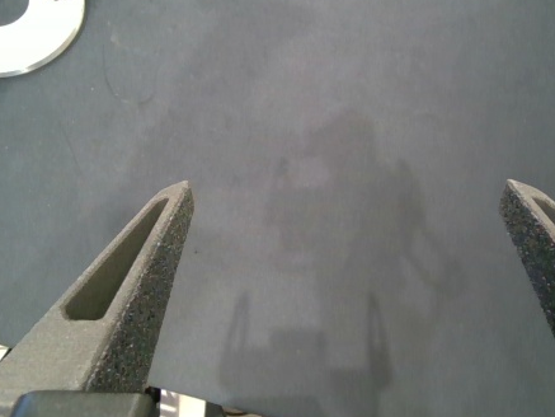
How far into the scene is pixel x=24, y=95, counting from the camera? Roughly is fine.
37 cm.

Determine whether pixel x=168, y=173 is located at a distance greater than 70 cm from the camera.
No.

Along the camera's depth axis, how much farther is pixel x=371, y=401 than pixel x=542, y=300? Roughly is fine.
21 cm.

From this vantage point, how far off is pixel x=380, y=74? Roughly is fine.
37 cm.

How do pixel x=522, y=313 and pixel x=36, y=66 compare, which is closer to the camera?
Pixel x=522, y=313.

What is the direct line distance between pixel x=371, y=401 and pixel x=36, y=66? Roughly is fine.
40 cm.

